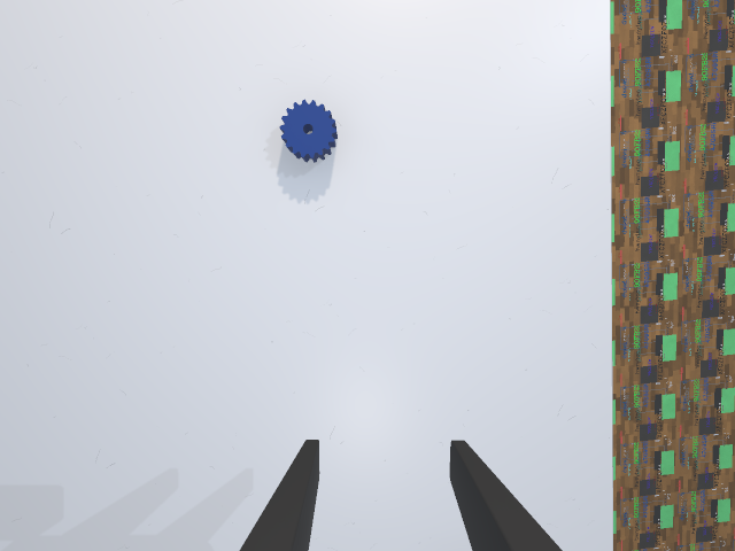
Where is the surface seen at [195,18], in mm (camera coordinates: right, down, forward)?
(-121, -180, 262)

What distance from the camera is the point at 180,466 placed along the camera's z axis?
0.997 feet

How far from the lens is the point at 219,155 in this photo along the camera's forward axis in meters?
0.274

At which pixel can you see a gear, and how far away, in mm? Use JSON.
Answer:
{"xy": [306, 123], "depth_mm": 255}

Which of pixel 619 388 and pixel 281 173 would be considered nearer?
pixel 281 173

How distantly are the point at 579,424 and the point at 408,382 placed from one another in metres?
0.148

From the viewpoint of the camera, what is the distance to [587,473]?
0.316m

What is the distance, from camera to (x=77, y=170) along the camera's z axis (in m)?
0.272

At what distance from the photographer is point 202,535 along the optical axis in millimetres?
312

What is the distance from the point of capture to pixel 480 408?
0.306 m

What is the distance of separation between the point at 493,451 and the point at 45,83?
1.442 feet

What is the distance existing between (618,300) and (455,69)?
1085 mm

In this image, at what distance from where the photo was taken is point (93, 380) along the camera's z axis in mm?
292

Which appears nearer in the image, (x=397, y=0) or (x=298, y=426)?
(x=397, y=0)

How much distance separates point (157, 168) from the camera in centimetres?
27.4

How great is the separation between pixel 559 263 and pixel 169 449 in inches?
13.60

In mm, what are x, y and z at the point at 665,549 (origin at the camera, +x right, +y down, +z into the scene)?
(962, 884, 1205)

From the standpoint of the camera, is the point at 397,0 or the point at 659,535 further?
the point at 659,535
